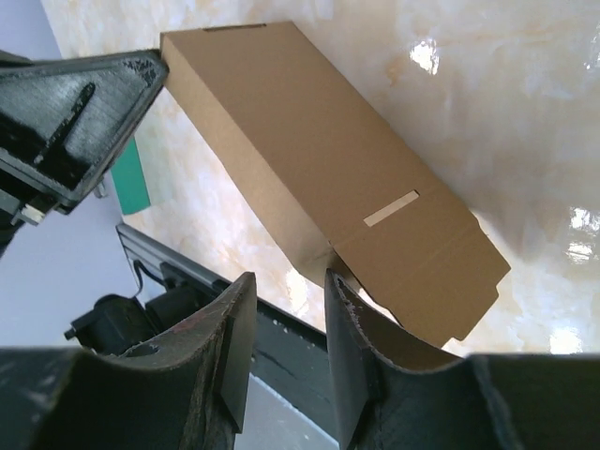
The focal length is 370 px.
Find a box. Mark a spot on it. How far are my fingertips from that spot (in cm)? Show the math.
Where the fingertips would meet: pixel (290, 278), depth ≈ 14.9 cm
Box: pixel (338, 189), depth ≈ 15.7 cm
Forward = object depth - fingertip depth = 15.7 - 14.9 = 0.8 cm
Right of the fingertips ≈ 2.0 cm
Down from the fingertips ≈ -3.6 cm
Straight-line distance = √(forward² + right² + down²) = √(0.8² + 2.0² + (-3.6)²) = 4.2 cm
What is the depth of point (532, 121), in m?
0.148
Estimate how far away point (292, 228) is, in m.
0.154
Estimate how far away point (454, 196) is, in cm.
18.2
